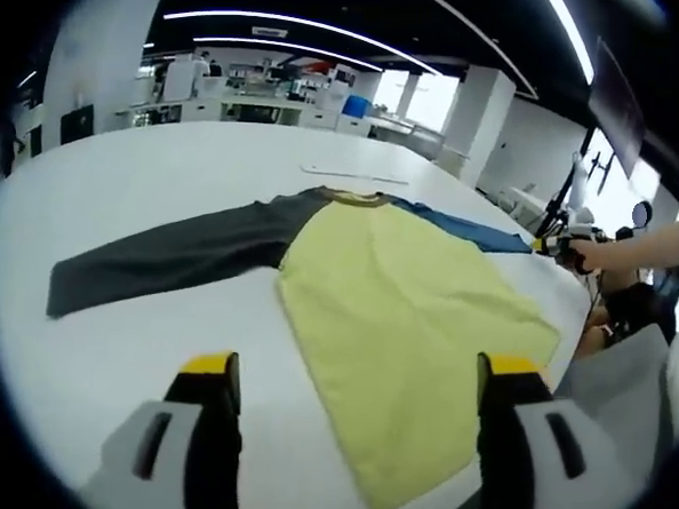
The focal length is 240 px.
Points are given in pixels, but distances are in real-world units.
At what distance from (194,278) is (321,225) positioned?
0.602 ft

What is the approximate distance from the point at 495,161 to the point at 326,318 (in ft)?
18.82

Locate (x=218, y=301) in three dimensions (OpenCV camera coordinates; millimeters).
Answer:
(-110, 42, 197)

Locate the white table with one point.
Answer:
(151,169)

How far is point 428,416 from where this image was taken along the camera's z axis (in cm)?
14.9

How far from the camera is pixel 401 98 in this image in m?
5.69

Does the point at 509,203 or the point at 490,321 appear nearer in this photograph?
the point at 490,321

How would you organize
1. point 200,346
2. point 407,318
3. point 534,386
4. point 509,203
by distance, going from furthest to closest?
point 509,203
point 407,318
point 200,346
point 534,386

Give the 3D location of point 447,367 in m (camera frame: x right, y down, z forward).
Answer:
(0.100, 0.107, 0.191)

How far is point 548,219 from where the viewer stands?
0.74 m

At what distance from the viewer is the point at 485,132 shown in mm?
3499

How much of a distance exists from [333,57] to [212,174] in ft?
24.79

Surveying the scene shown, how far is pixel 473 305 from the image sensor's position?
0.27 m

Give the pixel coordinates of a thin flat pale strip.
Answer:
[357, 172]

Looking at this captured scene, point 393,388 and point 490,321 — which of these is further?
point 490,321

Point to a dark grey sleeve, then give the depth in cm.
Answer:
[175,261], 21.0 cm

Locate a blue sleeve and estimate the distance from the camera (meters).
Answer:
(471, 229), 0.488 meters

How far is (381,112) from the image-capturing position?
4.86 m

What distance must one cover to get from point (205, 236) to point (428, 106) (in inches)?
258.13

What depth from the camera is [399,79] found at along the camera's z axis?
5.55m

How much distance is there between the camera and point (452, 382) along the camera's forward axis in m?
0.18
